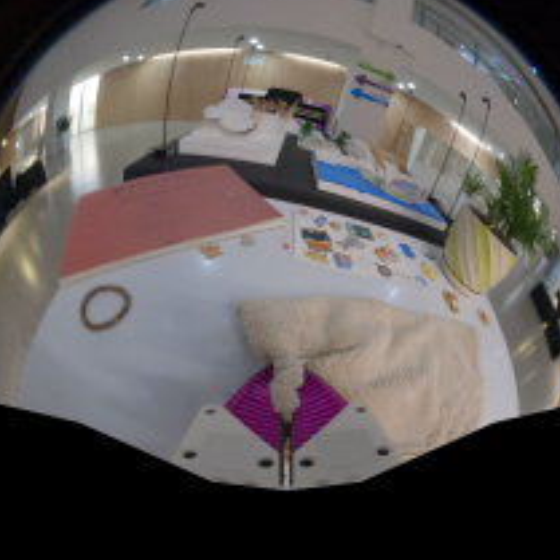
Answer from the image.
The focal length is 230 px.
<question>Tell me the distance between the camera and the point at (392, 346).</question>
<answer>0.240 metres</answer>
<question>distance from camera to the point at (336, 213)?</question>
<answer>0.575 metres</answer>
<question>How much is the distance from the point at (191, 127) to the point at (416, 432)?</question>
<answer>5.600 metres</answer>
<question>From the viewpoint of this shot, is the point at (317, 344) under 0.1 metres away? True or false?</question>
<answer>False</answer>
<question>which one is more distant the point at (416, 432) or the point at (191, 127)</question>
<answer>The point at (191, 127)</answer>
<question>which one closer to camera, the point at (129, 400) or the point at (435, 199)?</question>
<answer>The point at (129, 400)</answer>
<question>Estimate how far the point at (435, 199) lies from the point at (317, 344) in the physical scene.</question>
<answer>0.975 metres</answer>
